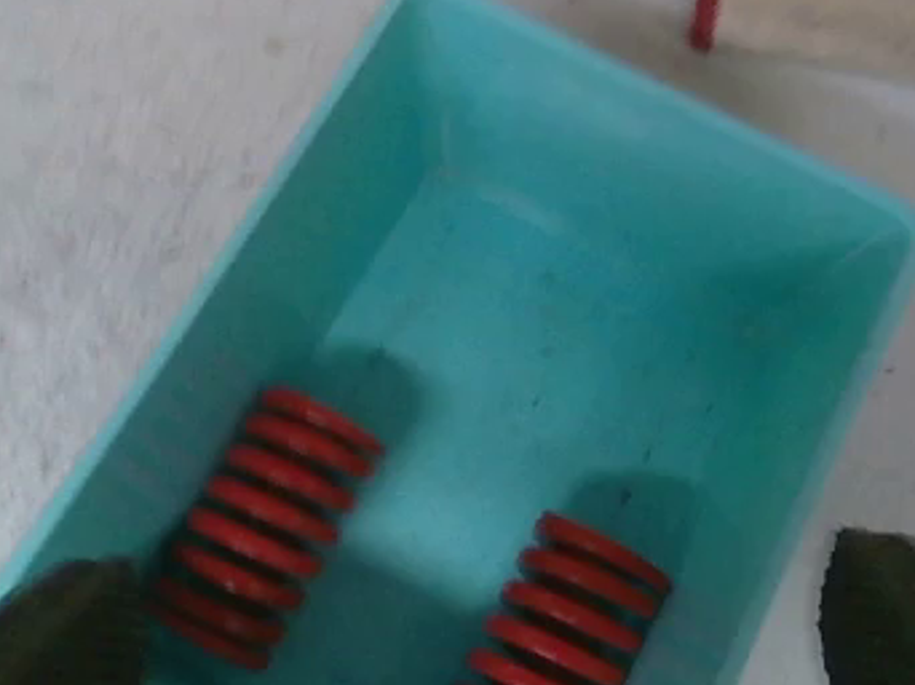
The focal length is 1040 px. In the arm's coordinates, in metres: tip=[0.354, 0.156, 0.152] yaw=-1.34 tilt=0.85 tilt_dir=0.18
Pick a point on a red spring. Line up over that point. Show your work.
Red spring: at (571, 627)
Where the gripper would land: (435, 627)
Offset right in the picture: about 0.025 m
Offset up in the picture: about -0.001 m
Picture right, in the arm's axes = (cos(yaw), sin(yaw)) = (cos(-1.34), sin(-1.34)) = (0.229, -0.973)
Picture up, in the arm's axes = (-sin(yaw), cos(yaw)) = (0.973, 0.229)
Move = offset right * picture right + offset up * picture up = 0.025 * (0.229, -0.973) + (-0.001) * (0.973, 0.229) = (0.005, -0.025) m
Goal = tip + move = (0.354, 0.156) + (0.005, -0.025) = (0.359, 0.131) m
Length of the move = sqrt(0.005^2 + (-0.025)^2) = 0.025 m
Already lined up (within 0.02 m)? 0.025 >= 0.02, so no
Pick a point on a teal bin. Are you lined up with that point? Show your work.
Teal bin: at (595, 301)
Where the gripper would land: (435, 627)
Offset right in the picture: about 0.037 m
Offset up in the picture: about 0.074 m
Picture right, in the arm's axes = (cos(yaw), sin(yaw)) = (cos(-1.34), sin(-1.34)) = (0.229, -0.973)
Picture up, in the arm's axes = (-sin(yaw), cos(yaw)) = (0.973, 0.229)
Move = offset right * picture right + offset up * picture up = 0.037 * (0.229, -0.973) + 0.074 * (0.973, 0.229) = (0.080, -0.019) m
Goal = tip + move = (0.354, 0.156) + (0.080, -0.019) = (0.434, 0.137) m
Length of the move = sqrt(0.080^2 + (-0.019)^2) = 0.082 m
Lined up (within 0.02 m)? 0.082 >= 0.02, so no
